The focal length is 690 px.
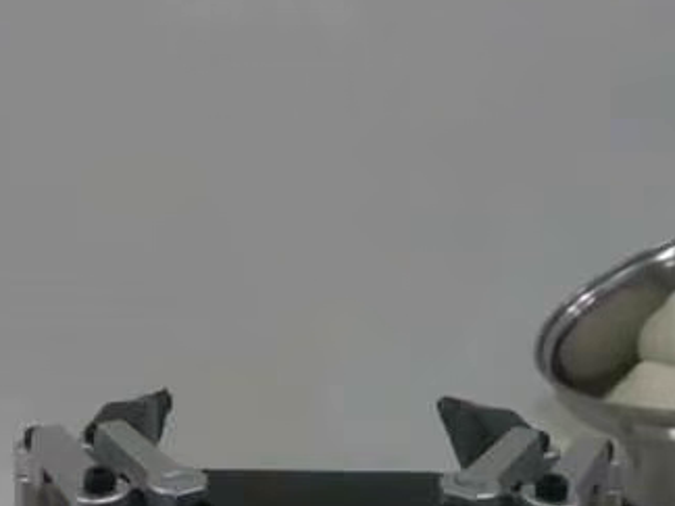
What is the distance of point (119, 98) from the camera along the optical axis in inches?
26.63

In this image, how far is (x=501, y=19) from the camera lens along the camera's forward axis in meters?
0.680

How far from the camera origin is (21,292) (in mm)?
698

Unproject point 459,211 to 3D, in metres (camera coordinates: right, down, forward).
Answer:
(0.122, -0.042, 0.707)

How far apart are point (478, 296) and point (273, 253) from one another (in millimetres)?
215

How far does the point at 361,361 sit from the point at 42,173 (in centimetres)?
38.4

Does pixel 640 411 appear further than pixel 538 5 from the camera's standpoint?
No

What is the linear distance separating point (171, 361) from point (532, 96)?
45.6 cm

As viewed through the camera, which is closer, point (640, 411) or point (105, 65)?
point (640, 411)

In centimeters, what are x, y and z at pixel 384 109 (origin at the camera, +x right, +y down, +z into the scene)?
(4.5, -14.4, 68.9)

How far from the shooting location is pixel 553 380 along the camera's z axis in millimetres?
417

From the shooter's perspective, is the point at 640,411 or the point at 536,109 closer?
the point at 640,411

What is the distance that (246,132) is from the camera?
0.687 meters

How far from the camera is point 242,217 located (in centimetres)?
69.9

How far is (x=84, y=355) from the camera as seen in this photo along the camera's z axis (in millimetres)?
710

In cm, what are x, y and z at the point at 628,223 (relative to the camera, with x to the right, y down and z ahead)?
(29.0, -3.0, 71.2)

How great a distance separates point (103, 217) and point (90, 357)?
0.491ft

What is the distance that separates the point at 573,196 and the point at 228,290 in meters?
0.363

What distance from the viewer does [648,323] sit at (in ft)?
1.709

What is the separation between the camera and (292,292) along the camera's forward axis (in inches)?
28.05

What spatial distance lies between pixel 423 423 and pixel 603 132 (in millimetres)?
348
